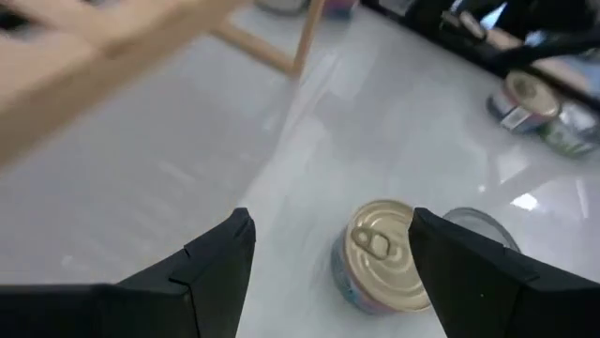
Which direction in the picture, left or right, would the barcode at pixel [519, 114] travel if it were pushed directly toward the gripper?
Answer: Left
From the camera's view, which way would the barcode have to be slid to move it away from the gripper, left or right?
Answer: Right
